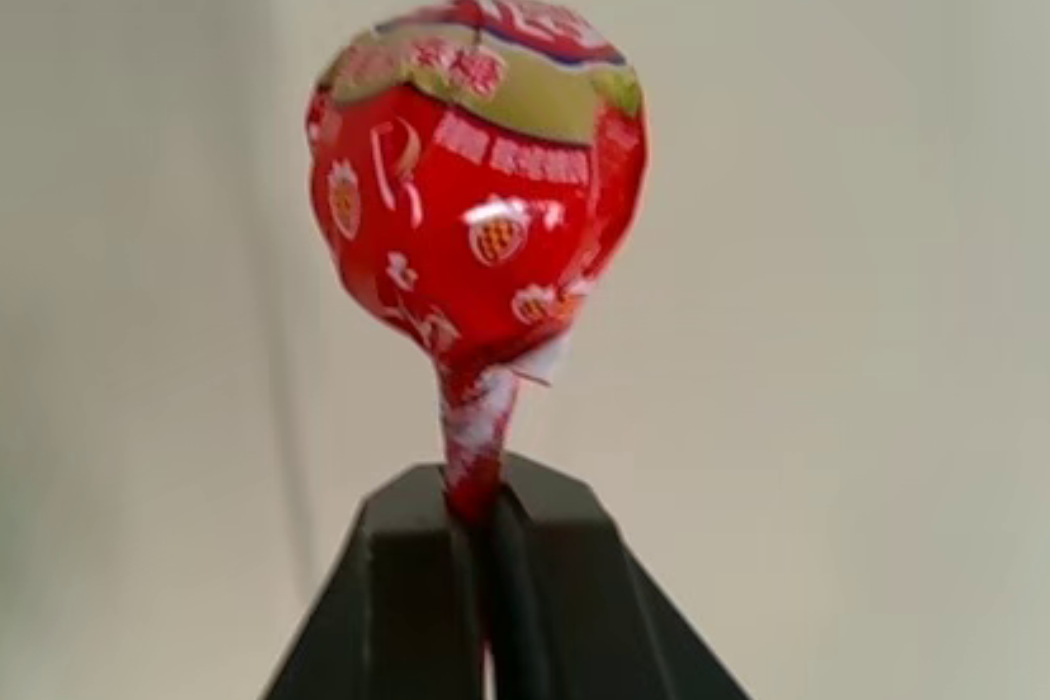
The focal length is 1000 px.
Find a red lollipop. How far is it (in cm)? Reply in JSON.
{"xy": [478, 120], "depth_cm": 7.8}
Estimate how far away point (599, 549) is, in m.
0.079
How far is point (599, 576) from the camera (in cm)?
7.6
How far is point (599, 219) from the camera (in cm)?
8.1
